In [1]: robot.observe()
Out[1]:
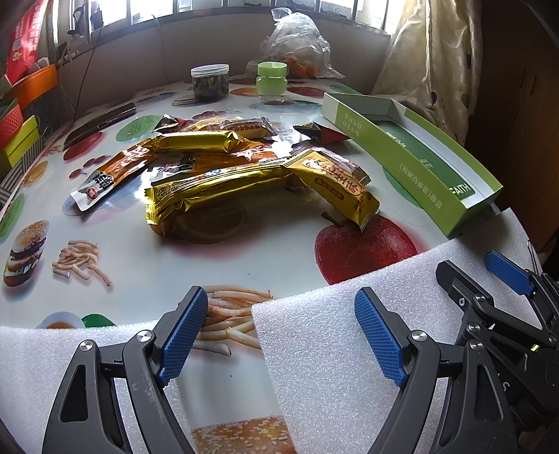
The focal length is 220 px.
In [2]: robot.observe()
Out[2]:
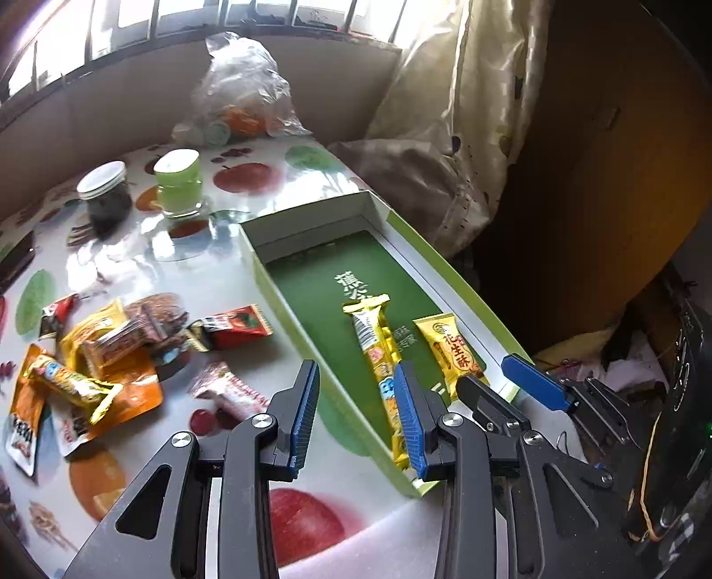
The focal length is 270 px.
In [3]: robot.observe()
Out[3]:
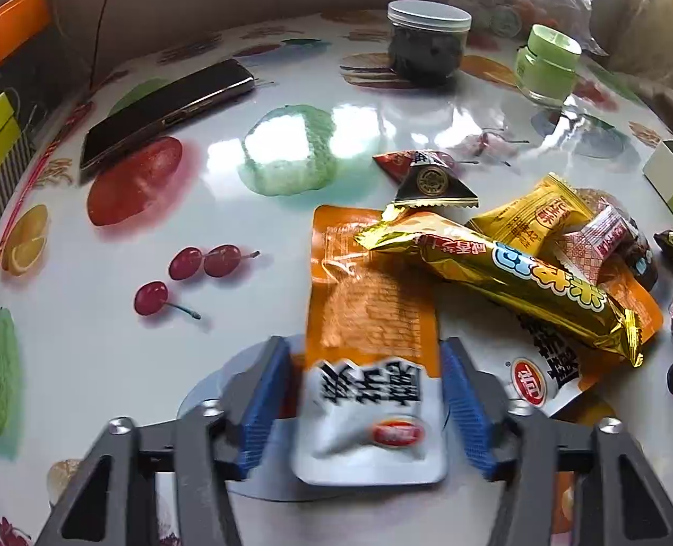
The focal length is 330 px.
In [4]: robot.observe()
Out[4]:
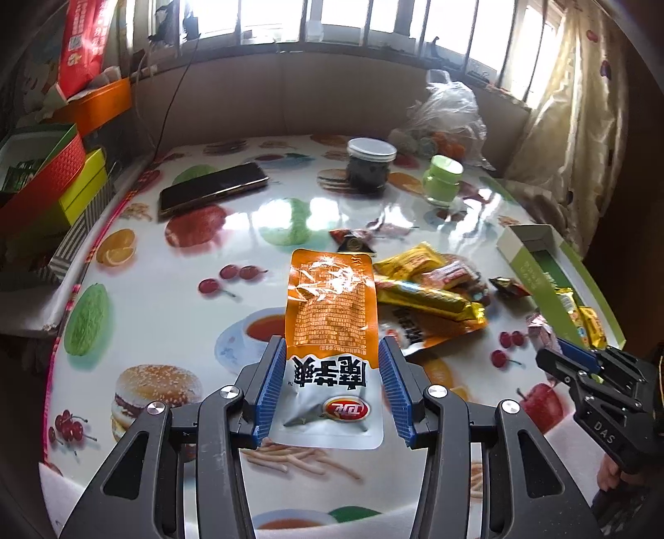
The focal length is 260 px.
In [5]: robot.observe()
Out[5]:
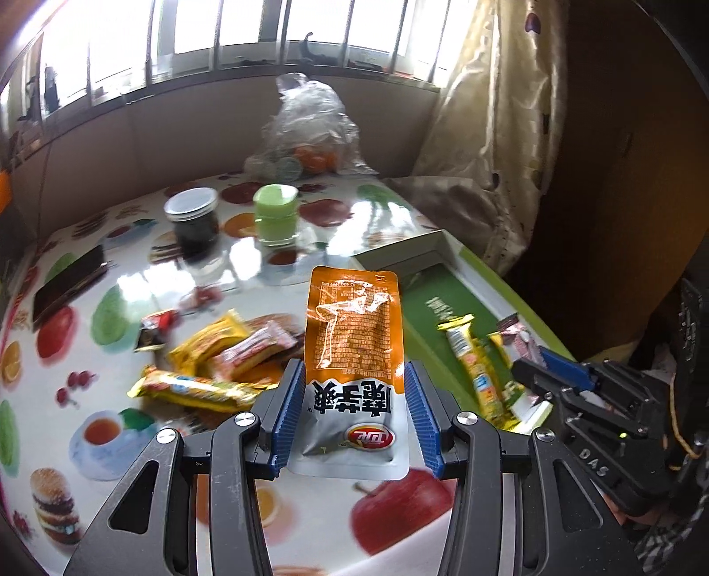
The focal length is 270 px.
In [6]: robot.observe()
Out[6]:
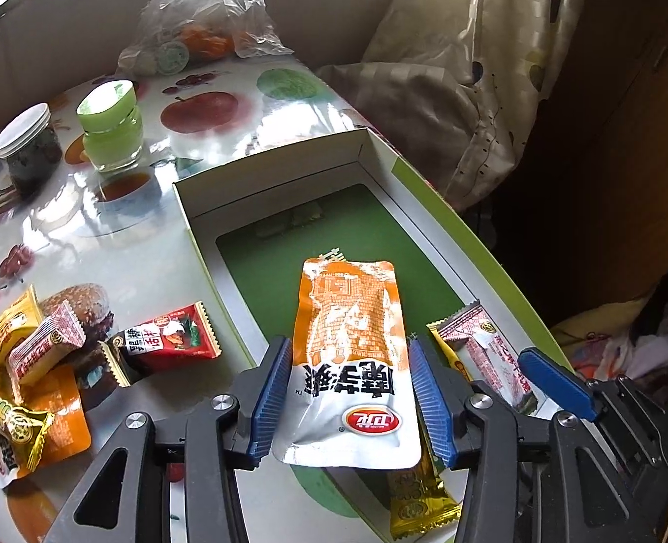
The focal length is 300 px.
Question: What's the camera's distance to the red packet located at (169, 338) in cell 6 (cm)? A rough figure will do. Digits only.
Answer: 13

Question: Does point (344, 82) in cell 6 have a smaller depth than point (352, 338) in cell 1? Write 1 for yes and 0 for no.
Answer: 0

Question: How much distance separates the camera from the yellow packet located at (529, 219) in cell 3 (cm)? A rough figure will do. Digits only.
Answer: 13

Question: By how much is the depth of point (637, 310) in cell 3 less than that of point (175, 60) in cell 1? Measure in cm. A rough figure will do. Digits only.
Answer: 33

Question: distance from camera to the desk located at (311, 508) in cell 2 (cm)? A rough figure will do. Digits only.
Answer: 14

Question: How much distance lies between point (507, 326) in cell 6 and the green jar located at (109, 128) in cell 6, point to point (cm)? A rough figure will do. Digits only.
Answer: 33

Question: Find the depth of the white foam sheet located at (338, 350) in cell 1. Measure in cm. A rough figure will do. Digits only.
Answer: 10

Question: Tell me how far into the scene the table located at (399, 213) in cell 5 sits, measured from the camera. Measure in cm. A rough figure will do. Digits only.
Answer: 42

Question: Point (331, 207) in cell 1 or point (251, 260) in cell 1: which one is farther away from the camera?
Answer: point (331, 207) in cell 1

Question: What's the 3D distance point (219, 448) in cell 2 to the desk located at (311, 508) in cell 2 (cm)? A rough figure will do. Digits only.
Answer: 12

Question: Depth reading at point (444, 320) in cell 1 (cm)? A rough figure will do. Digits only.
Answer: 11

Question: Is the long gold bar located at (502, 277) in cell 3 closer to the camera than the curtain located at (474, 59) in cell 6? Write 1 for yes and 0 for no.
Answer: 1

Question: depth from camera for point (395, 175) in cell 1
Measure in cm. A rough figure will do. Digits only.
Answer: 21

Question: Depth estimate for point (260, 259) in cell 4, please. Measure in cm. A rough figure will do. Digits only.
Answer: 25

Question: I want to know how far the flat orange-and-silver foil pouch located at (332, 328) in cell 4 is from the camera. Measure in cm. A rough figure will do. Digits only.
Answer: 13

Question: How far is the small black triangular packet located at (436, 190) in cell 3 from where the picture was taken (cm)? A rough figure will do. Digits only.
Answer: 14

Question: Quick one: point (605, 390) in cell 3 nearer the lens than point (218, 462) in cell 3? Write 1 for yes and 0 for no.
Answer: 0

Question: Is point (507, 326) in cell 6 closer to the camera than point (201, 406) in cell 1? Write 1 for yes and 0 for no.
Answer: 0

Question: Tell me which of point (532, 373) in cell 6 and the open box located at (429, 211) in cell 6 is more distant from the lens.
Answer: open box located at (429, 211) in cell 6

